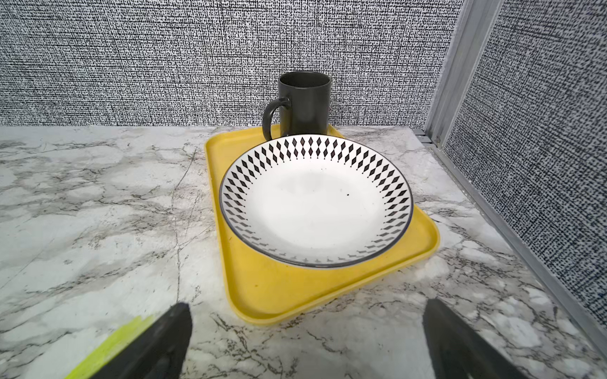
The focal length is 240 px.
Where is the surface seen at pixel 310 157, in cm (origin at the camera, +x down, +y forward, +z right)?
(-4.2, 32.9, 1.0)

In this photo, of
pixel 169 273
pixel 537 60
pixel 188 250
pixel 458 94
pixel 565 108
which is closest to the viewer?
pixel 169 273

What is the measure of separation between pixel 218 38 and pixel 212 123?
145mm

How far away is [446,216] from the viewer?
0.940 ft

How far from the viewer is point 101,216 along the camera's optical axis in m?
0.279

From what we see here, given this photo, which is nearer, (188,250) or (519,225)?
(188,250)

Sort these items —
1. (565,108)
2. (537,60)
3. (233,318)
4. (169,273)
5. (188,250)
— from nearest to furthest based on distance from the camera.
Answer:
(233,318), (169,273), (188,250), (565,108), (537,60)

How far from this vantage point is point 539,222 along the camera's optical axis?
0.302 m

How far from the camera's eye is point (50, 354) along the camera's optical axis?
0.177 meters

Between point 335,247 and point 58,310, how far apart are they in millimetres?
240

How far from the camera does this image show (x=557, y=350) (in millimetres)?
183

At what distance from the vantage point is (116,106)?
1.533 feet

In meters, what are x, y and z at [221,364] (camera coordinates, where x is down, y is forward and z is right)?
(0.116, 0.173, -0.059)

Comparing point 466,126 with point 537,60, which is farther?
point 466,126

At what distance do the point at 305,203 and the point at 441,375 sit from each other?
0.211 meters

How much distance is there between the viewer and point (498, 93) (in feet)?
1.188

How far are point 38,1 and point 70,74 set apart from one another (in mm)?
103

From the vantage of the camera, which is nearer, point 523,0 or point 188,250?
point 188,250

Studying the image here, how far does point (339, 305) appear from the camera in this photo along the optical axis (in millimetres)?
204

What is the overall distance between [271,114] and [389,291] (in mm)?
238

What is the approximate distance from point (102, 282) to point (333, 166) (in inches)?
10.47

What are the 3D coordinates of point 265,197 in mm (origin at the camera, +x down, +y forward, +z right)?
(8, 287, -46)

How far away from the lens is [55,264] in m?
0.231
